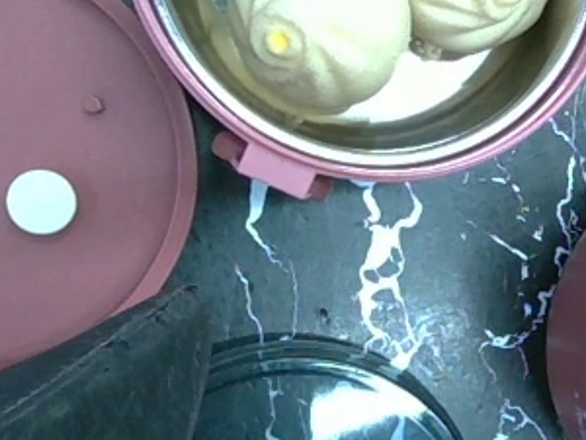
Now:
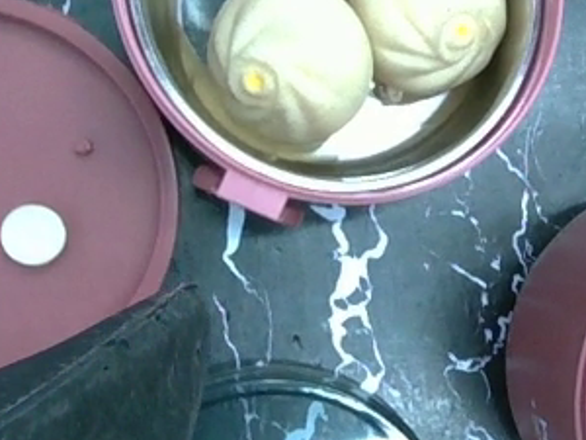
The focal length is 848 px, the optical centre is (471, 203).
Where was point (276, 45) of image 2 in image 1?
[303, 1]
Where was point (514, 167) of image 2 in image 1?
[561, 130]
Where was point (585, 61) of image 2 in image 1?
out of view
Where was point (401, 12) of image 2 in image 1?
out of view
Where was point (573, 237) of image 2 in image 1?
out of view
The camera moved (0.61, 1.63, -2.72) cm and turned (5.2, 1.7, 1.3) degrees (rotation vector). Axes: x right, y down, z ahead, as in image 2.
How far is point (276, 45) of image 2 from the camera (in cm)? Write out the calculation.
Match in image 1: (303, 1)
Lens distortion: small
With the camera's turn undone = (303, 1) rotated by (-5.2, -1.7, -1.3) degrees = (276, 84)
Shift in y = 84 - 45 = 39 px
Pixels from centre = 84 - 203 = -119 px
Depth = (focal length * move down - pixels from centre * move ahead) / shift = (848 * 1.63 - (-119) * (-2.72)) / 39 = (1382.24 - 323.68) / 39 = 1058.56 / 39 = 27.1 cm
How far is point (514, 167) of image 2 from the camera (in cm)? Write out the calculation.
Match in image 1: (561, 130)
Lens distortion: small
With the camera's turn undone = (561, 130) rotated by (-5.2, -1.7, -1.3) degrees = (535, 206)
Shift in y = 206 - 167 = 39 px
Pixels from centre = 206 - 203 = 3 px
Depth = (focal length * move down - pixels from centre * move ahead) / shift = (848 * 1.63 - 3 * (-2.72)) / 39 = (1382.24 - (-8.16)) / 39 = 1390.4 / 39 = 35.7 cm
